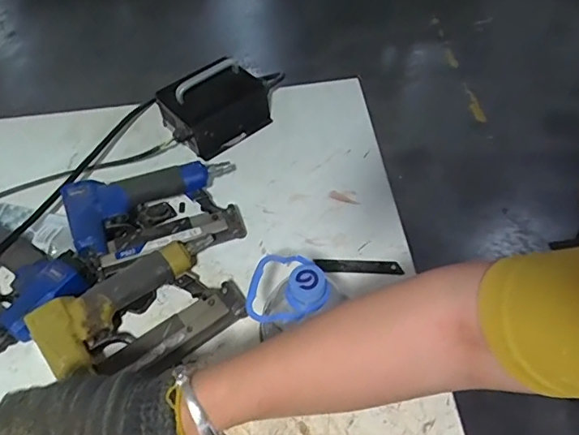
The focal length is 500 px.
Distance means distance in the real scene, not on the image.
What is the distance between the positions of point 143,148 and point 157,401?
497 millimetres

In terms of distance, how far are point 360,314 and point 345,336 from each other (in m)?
0.018

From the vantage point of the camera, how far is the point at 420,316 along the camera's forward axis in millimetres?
317

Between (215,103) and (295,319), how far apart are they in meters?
0.376

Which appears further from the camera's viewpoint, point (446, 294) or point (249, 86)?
point (249, 86)

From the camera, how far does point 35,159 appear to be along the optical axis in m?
0.730

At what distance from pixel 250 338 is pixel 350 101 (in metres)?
0.404

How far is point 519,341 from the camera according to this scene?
0.276 metres

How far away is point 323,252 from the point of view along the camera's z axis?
0.606 metres

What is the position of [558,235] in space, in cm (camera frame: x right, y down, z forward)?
(86.0, 5.8, 160.7)

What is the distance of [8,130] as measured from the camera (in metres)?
0.761

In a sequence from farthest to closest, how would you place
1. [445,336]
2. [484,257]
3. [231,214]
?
1. [484,257]
2. [231,214]
3. [445,336]

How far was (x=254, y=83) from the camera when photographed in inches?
28.60

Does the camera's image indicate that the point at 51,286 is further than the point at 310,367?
Yes

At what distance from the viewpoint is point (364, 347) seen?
1.063 ft

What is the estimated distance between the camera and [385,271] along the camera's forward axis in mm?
575

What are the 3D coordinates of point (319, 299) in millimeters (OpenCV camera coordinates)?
(26, 70, 431)

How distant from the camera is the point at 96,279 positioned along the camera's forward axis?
58.3cm

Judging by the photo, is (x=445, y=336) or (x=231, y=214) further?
(x=231, y=214)

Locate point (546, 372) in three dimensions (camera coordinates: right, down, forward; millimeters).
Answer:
(139, 84, 273)

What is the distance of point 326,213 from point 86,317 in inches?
11.86

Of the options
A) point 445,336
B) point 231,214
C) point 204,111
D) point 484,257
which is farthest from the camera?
point 484,257

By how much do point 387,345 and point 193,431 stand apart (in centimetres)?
14.3
